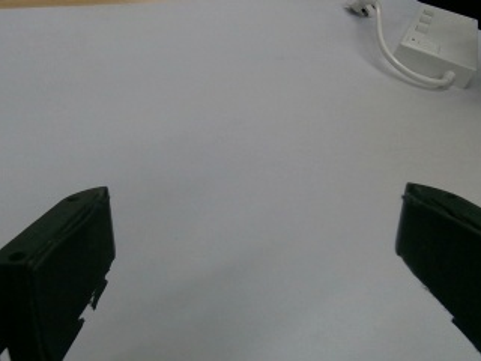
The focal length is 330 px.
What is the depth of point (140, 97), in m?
0.271
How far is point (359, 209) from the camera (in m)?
0.220
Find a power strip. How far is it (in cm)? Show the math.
Position in the image: (436, 48)
Edge pixels: (406, 32), (477, 56)
Size in pixels = √((477 − 406)² + (56 − 32)²) = 75 px
Actual size ≈ 8.6 cm
Depth = focal length × actual size ÷ size in pixels = 330 × 8.6 ÷ 75 = 37.8 cm
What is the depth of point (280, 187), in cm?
22.3
